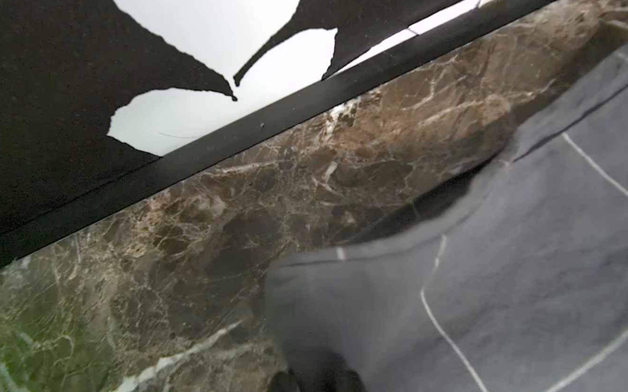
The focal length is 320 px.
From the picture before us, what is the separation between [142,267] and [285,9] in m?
0.14

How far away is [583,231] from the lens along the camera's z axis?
117mm

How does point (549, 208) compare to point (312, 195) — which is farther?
point (312, 195)

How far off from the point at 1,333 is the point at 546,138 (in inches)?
11.02

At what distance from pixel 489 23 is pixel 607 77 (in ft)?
0.22

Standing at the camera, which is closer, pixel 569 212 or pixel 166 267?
pixel 569 212

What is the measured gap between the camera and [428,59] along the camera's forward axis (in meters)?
0.18

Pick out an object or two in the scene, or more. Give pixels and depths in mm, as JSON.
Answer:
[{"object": "pillowcase", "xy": [583, 297], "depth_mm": 108}]

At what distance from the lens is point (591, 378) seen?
99 mm

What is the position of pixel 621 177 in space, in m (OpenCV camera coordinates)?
(0.122, -0.007, 0.123)

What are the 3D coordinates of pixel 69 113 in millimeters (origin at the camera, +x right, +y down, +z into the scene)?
(-113, -36, 151)

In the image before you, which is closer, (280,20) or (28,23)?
(28,23)

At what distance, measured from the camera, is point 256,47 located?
0.537 feet

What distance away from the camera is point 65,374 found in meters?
0.15

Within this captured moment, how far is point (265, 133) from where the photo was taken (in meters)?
0.18

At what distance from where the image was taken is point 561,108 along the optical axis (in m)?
0.14

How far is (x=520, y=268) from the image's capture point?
118 mm

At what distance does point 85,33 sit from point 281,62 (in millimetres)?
86
